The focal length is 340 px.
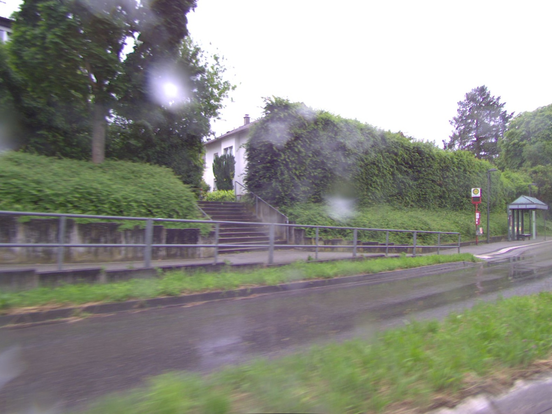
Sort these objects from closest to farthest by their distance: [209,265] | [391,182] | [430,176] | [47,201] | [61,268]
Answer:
[61,268] → [209,265] → [47,201] → [391,182] → [430,176]

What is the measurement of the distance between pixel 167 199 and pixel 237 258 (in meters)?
2.51

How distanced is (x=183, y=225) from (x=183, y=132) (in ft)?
27.4

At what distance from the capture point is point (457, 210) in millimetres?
23159

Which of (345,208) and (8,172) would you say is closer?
(8,172)

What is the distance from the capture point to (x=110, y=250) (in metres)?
8.40

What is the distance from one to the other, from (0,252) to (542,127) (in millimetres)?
53761

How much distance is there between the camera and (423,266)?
1043cm

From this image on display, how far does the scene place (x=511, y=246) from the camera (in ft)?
57.1

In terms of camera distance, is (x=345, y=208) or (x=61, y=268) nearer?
(x=61, y=268)

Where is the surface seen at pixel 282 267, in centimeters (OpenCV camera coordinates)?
(17, 144, 838)

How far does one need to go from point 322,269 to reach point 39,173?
7.19 m

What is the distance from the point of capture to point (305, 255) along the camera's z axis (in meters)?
9.13

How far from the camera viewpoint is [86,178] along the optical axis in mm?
8719

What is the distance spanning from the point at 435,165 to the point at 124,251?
62.4 ft

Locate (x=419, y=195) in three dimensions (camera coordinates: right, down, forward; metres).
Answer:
(8.79, -0.70, 20.57)

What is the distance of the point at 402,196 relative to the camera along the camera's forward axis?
1961cm

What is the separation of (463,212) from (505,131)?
98.8 feet

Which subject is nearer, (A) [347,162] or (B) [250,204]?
(B) [250,204]

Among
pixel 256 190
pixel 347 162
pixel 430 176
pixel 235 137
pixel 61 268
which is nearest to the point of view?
pixel 61 268

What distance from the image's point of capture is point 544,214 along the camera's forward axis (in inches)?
1630

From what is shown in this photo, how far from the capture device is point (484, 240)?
2087cm

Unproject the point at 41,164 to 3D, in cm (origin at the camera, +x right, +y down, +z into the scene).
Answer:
(-598, -103, 886)
